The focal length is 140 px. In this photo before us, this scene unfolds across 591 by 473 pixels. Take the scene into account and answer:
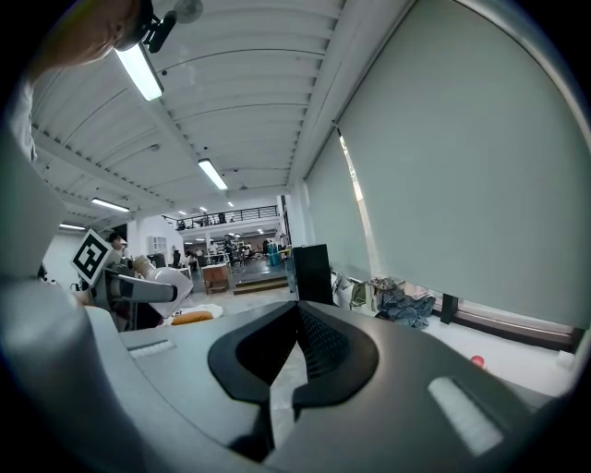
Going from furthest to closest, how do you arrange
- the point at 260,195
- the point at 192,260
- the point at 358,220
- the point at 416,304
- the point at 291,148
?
1. the point at 192,260
2. the point at 260,195
3. the point at 291,148
4. the point at 358,220
5. the point at 416,304

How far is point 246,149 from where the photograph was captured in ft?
7.411

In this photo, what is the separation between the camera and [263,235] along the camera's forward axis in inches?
239.62

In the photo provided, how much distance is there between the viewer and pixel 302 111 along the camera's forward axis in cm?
162.3

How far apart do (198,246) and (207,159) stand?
5038 millimetres

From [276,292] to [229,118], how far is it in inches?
139.25

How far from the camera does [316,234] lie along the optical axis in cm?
310.6

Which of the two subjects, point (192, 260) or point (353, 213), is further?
point (192, 260)

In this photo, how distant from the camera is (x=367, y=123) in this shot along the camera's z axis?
1053 millimetres

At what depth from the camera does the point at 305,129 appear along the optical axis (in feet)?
6.262

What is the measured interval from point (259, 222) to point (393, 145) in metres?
5.310

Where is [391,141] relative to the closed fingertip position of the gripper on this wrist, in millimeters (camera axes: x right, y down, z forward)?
(774, -790, 771)

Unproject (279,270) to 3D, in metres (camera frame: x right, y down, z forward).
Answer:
(-0.614, 1.301, 4.752)

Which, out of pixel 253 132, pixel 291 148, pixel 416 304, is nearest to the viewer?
pixel 416 304

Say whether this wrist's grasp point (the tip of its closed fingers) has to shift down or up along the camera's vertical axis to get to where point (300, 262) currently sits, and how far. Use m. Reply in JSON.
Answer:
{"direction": "down", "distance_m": 0.279}

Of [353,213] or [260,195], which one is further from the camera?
[260,195]

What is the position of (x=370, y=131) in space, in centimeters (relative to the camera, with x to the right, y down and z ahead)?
(69.7, -95.8, 105.6)

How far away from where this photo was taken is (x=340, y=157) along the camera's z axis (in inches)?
66.12

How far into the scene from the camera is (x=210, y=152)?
6.840 feet

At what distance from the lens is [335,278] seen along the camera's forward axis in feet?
7.061

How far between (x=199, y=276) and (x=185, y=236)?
192.5 cm

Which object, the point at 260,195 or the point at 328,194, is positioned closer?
the point at 328,194

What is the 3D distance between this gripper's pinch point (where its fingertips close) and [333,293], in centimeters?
203.2

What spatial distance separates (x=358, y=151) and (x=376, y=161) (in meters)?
0.299

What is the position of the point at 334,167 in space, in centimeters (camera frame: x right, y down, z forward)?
(54.7, -94.6, 187.3)

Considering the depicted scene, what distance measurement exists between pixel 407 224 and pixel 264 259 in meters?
5.867

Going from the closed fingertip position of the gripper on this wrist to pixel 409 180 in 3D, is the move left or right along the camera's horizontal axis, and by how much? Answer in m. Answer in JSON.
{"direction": "right", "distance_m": 0.841}
